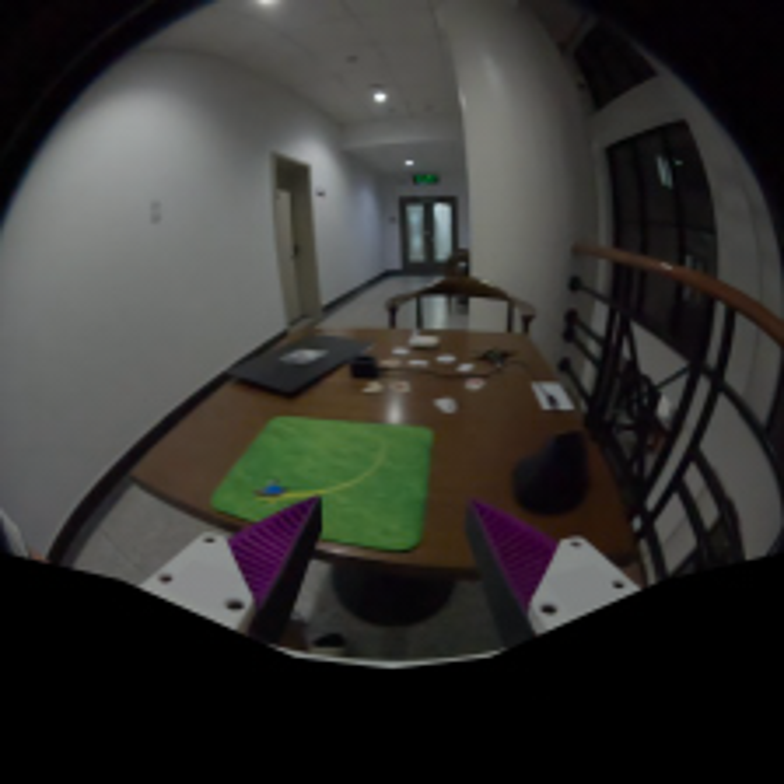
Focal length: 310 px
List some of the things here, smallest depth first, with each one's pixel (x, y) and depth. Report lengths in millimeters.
small white object: [204, 579]; 67 mm
small white object: [579, 579]; 69 mm
green mat: [372, 481]; 358 mm
small white object: [540, 390]; 538 mm
black box: [362, 365]; 603 mm
black laptop: [299, 365]; 658 mm
wooden chair: [474, 288]; 1421 mm

